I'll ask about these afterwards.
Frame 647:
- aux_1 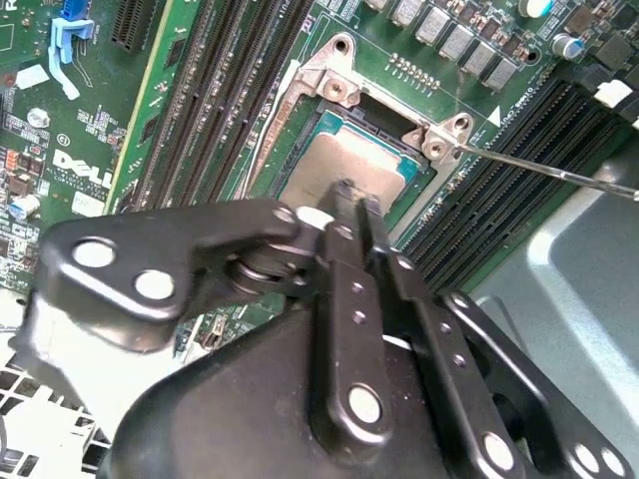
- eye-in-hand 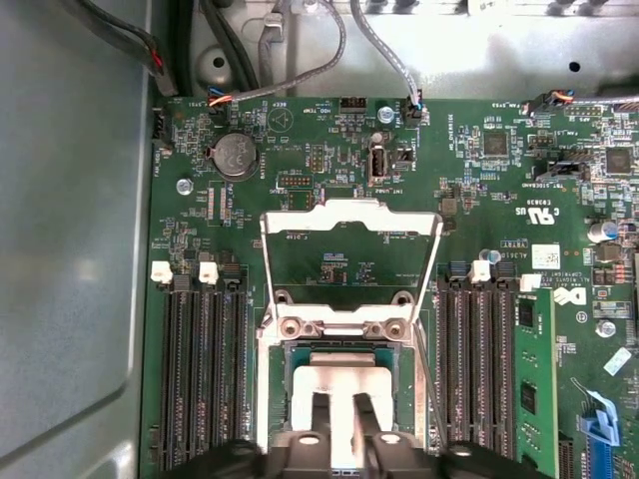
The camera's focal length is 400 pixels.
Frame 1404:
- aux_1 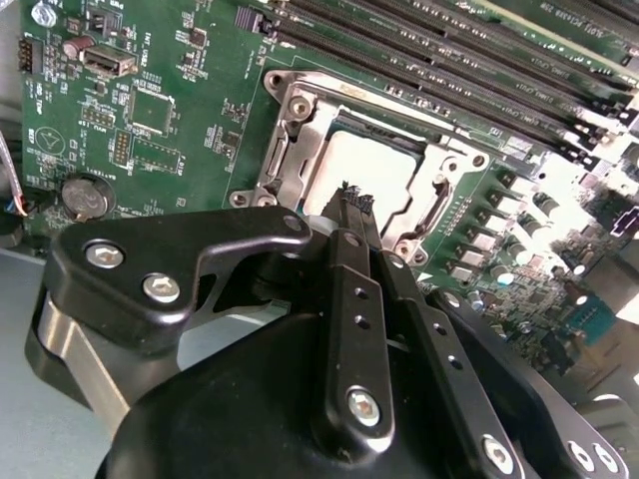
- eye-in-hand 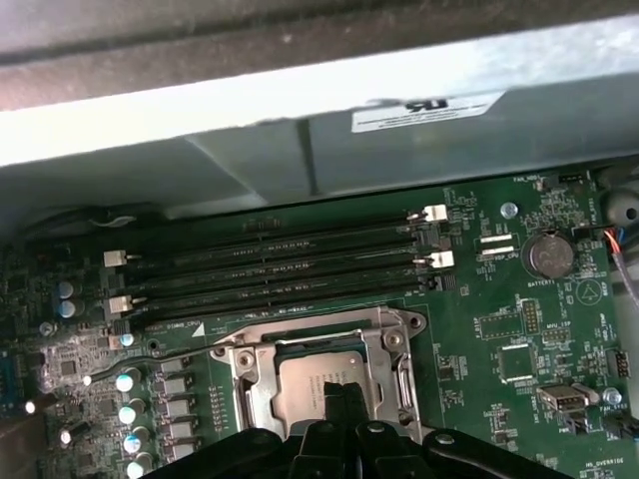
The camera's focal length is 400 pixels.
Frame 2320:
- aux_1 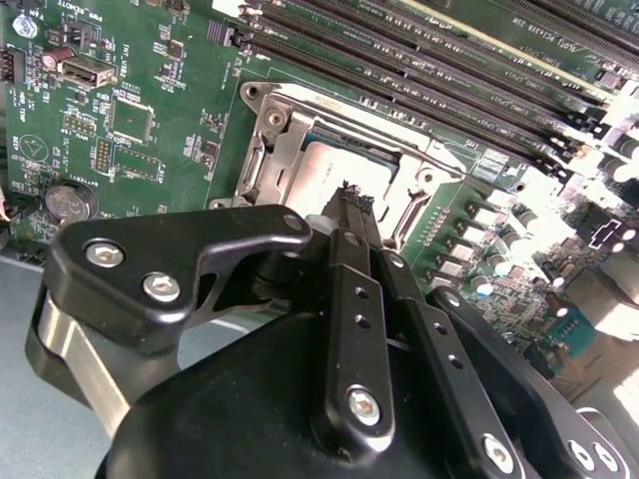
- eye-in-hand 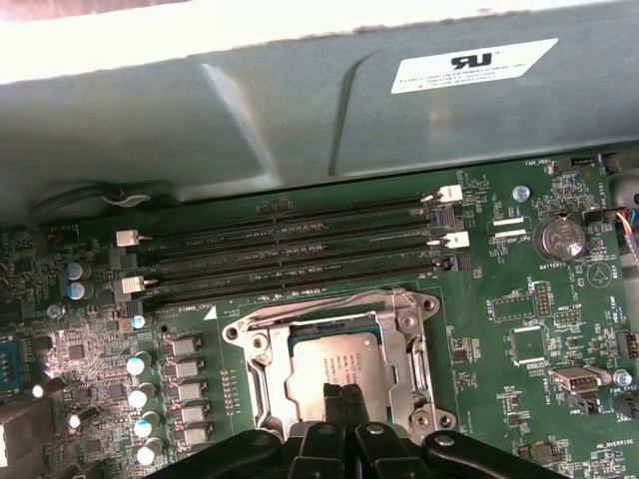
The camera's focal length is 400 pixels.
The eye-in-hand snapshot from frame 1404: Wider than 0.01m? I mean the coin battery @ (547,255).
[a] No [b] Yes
b
